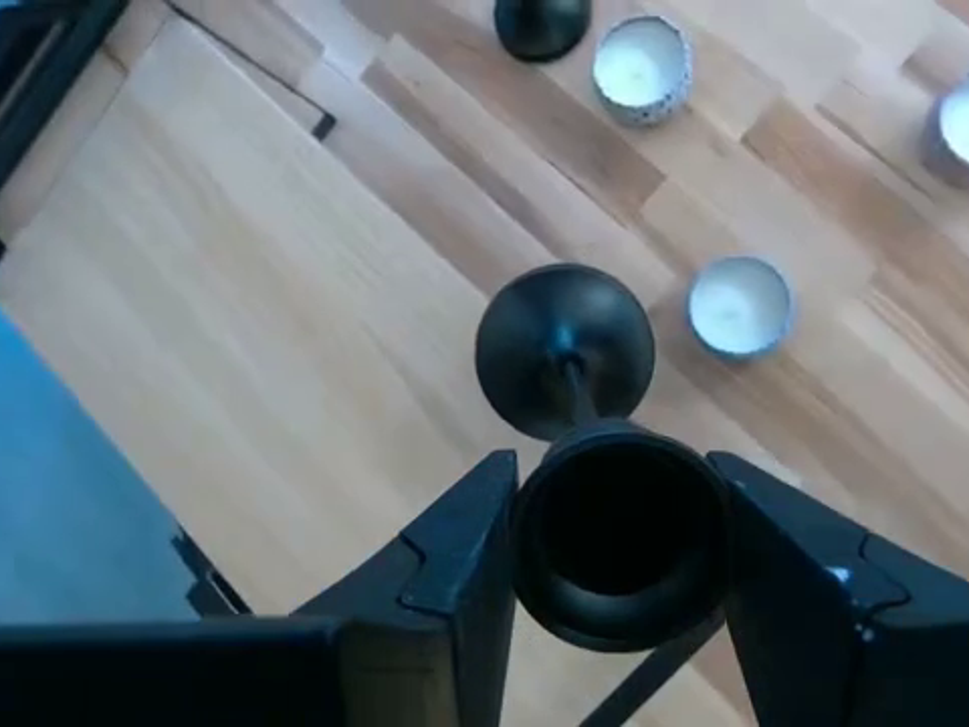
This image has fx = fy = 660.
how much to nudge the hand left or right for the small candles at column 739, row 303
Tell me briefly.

Looks like 0.096 m right.

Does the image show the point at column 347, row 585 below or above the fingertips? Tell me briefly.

The point at column 347, row 585 appears below the fingertips in the image.

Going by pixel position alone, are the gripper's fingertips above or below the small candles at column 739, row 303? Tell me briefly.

The gripper's fingertips appear below the small candles at column 739, row 303 in the frame.

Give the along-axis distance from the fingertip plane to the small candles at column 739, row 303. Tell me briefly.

0.284 m along the approach axis.

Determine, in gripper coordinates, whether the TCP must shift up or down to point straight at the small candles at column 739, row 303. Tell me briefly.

It's down in the gripper's frame.

